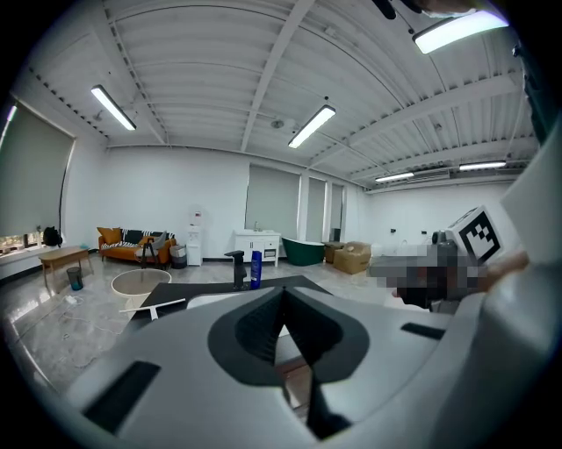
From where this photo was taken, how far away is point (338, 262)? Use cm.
294.3
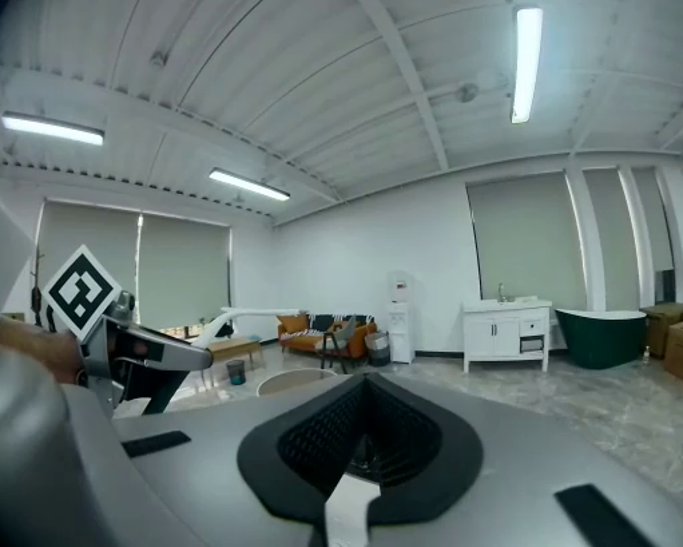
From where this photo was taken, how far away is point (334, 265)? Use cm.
360.3
